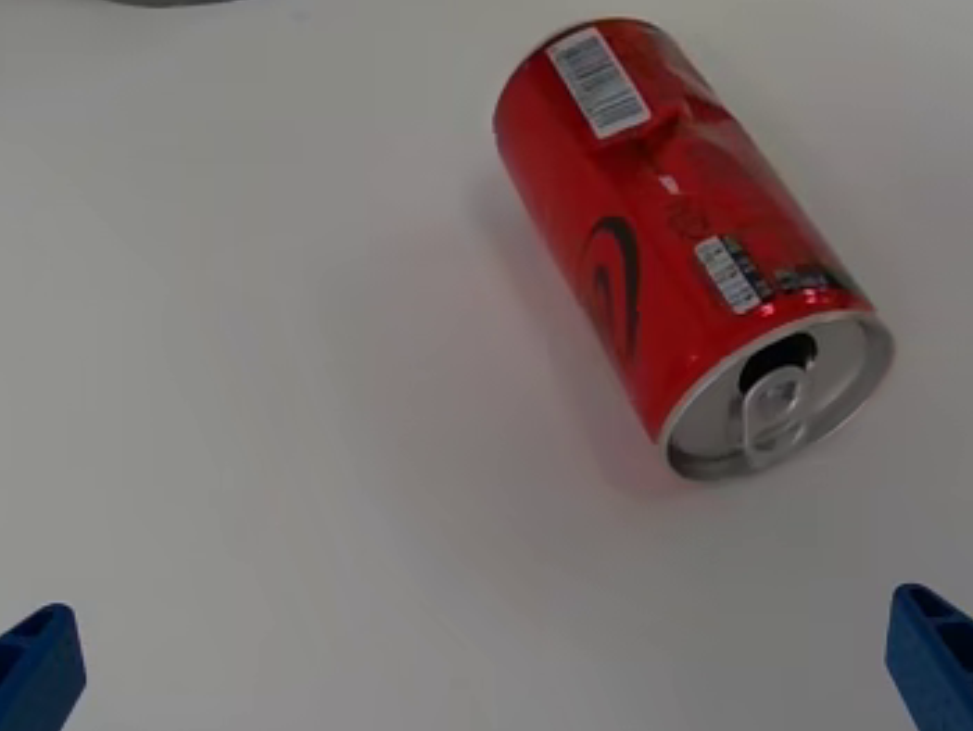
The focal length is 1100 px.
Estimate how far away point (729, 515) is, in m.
0.234
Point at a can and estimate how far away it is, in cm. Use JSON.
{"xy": [685, 243], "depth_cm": 22.0}
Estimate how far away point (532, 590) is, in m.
0.231
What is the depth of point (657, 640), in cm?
22.0
